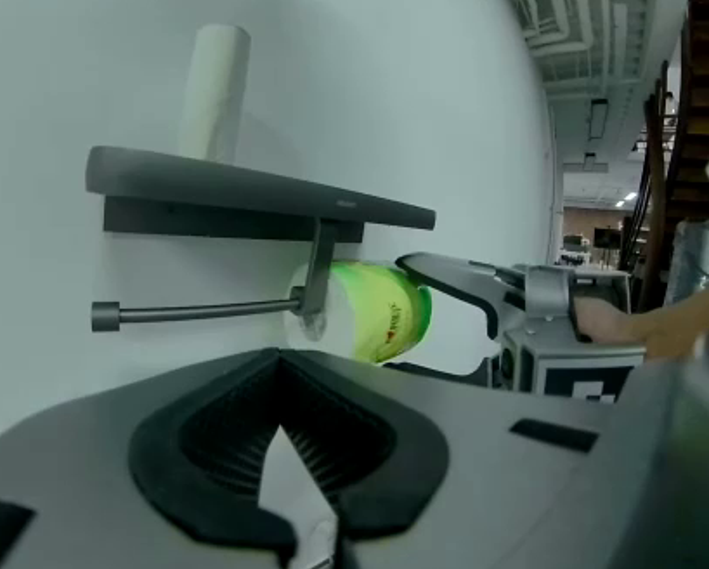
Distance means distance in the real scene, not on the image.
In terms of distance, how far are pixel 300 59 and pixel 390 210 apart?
17.8 centimetres

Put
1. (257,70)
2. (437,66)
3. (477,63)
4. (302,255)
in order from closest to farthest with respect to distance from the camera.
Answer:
(257,70) → (302,255) → (437,66) → (477,63)

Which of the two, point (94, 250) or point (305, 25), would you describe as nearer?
point (94, 250)

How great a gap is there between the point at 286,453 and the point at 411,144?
1.530 ft

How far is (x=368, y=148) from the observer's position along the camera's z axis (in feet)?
0.957

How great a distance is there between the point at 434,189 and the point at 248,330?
14.35 inches

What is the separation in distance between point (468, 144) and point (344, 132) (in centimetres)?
38.0

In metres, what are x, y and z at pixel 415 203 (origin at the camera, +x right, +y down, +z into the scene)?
(0.095, -0.119, 0.393)

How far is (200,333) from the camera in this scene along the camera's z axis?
0.200m

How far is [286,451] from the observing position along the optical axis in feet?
1.091

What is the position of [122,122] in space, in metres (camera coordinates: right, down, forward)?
(-0.154, -0.107, 0.108)

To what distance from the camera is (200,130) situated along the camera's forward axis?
10.9 centimetres

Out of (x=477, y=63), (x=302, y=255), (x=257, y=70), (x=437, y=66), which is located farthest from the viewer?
(x=477, y=63)

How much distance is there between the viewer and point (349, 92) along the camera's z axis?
249mm

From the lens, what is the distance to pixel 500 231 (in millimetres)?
793

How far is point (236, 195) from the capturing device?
0.344 ft

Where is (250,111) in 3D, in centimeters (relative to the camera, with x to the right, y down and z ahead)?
(-8.2, -14.6, 17.7)

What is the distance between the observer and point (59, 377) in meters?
0.120

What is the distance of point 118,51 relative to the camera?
8.5 cm

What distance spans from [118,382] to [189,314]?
12.3 cm

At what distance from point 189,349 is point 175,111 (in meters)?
0.198

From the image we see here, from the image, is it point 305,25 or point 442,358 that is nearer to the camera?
point 305,25

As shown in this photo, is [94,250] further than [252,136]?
No
